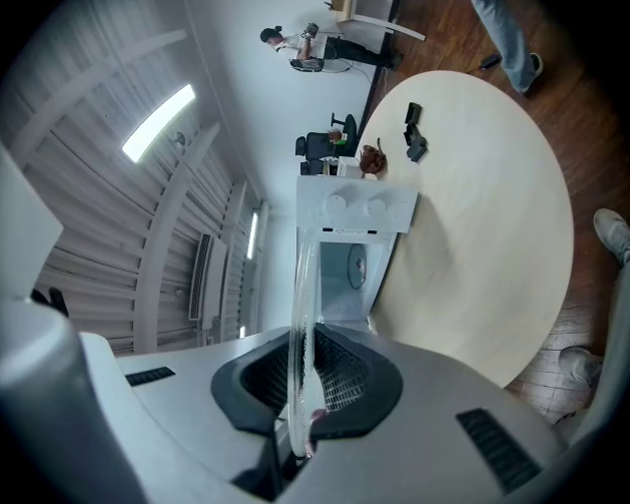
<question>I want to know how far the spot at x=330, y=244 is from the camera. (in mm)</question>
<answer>About 630mm from the camera.</answer>
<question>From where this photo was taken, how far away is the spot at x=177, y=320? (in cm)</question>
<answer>About 178.8cm.</answer>
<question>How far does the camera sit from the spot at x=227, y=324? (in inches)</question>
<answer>Estimated at 123.9in.</answer>
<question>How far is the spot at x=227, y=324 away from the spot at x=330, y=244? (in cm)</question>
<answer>The distance is about 376.2cm.</answer>
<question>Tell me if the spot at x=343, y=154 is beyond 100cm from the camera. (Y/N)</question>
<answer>Y</answer>
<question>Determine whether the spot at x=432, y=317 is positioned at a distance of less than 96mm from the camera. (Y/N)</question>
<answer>N</answer>
